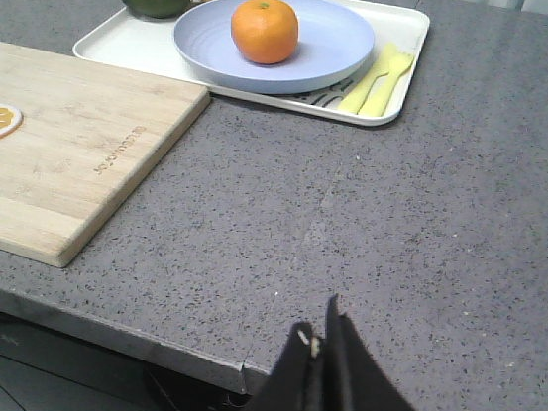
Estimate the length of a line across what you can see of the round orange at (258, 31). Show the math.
Physical span ≈ 7.1 cm
Edge pixels: (231, 31), (297, 31)
Span in the image = 297 − 231 = 66 px
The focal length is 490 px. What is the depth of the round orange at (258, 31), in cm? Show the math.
Distance = focal length × physical span ÷ span in the image = 490 × 7.1 ÷ 66 = 52.7 cm
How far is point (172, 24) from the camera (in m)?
0.62
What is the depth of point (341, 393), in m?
0.08
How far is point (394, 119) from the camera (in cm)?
50.4
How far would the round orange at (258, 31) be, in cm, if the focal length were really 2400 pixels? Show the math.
Distance = focal length × physical span ÷ span in the image = 2400 × 7.1 ÷ 66 = 258.2 cm
